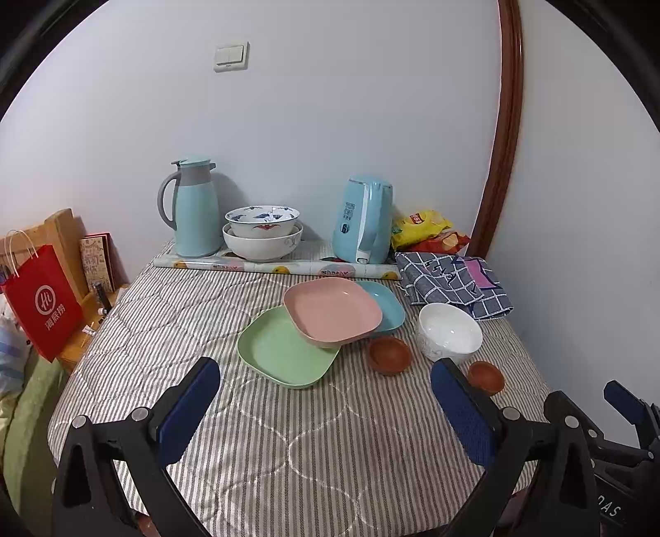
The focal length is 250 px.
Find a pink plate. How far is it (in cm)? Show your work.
Position in the image: (333, 310)
Edges: (294, 323), (373, 297)
Span in pixels = sqrt((373 - 294)^2 + (323 - 297)^2) = 83 px
Actual span ≈ 13.7 cm
Distance = focal length * actual span / span in pixels = 250 * 13.7 / 83 = 41.3 cm
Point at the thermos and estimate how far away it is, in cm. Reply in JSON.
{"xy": [192, 207], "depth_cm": 51.3}
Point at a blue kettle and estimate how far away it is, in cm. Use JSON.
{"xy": [363, 227], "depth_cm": 54.2}
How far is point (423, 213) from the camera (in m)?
0.65
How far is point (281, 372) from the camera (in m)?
0.35
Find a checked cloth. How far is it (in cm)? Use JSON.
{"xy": [454, 283], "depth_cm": 53.0}
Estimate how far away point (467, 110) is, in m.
0.52
